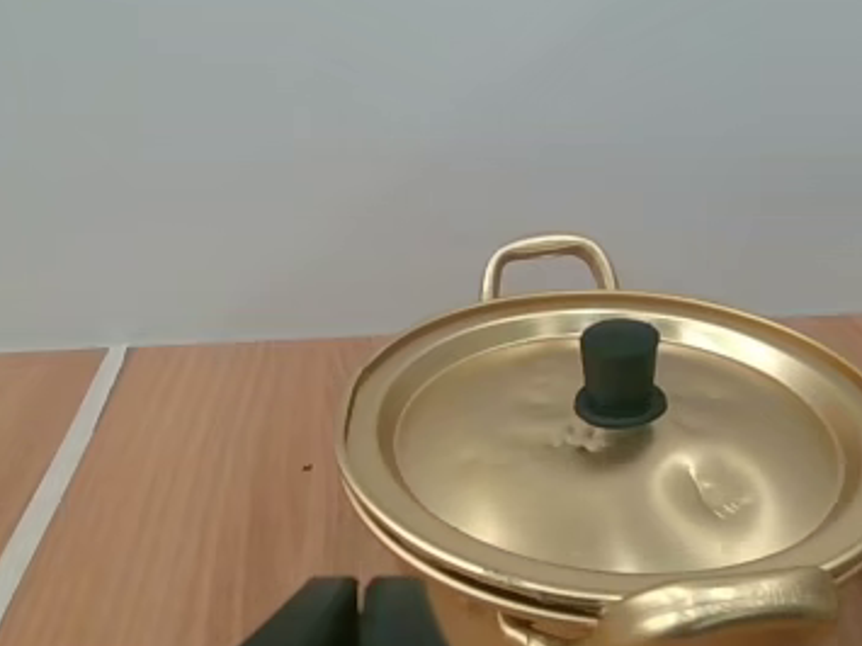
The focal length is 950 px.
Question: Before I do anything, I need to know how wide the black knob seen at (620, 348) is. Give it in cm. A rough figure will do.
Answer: 2

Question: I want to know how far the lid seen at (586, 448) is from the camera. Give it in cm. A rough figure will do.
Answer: 27

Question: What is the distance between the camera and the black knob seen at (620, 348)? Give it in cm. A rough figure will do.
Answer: 27

